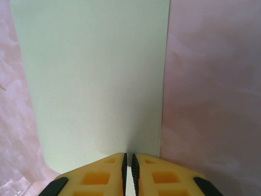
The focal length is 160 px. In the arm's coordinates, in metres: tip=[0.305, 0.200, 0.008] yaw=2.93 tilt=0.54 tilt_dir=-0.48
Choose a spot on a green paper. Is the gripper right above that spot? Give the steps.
Green paper: at (93, 81)
Going straight down, the gripper lands at: (131, 160)
Error right in the picture ≈ -0.023 m
Error up in the picture ≈ 0.044 m
Picture right, in the arm's axes = (cos(yaw), sin(yaw)) = (cos(2.93), sin(2.93)) = (-0.978, 0.210)
Picture up, in the arm's axes = (-sin(yaw), cos(yaw)) = (-0.210, -0.978)
Move = error right * picture right + error up * picture up = -0.023 * (-0.978, 0.210) + 0.044 * (-0.210, -0.978) = (0.013, -0.048) m
Target = tip + move = (0.305, 0.200) + (0.013, -0.048) = (0.318, 0.152) m
Length of the move = sqrt(0.013^2 + (-0.048)^2) = 0.050 m
Lined up (within 0.02 m)? 0.050 >= 0.02, so no
